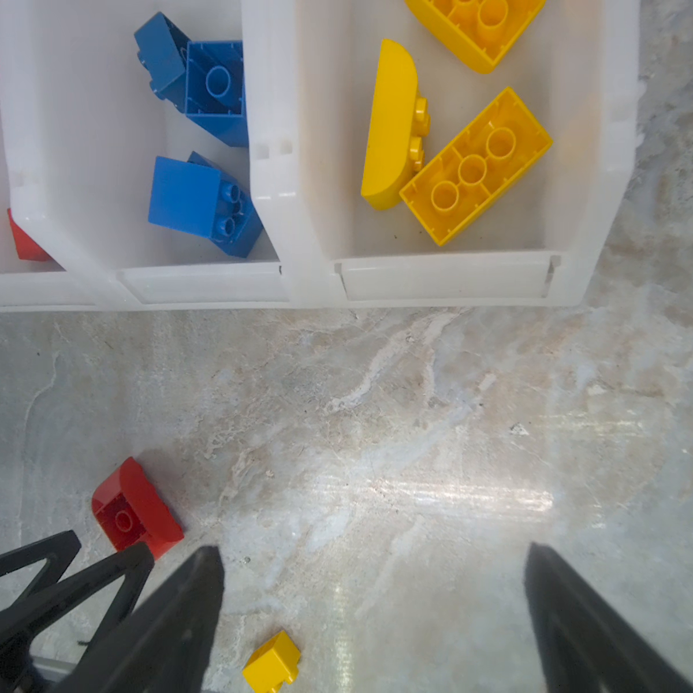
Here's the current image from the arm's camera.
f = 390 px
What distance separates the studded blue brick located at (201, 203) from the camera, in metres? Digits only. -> 0.198
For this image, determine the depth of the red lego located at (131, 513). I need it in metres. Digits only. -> 0.253
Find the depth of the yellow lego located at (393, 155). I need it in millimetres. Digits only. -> 178
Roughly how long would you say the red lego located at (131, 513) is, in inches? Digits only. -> 2.3
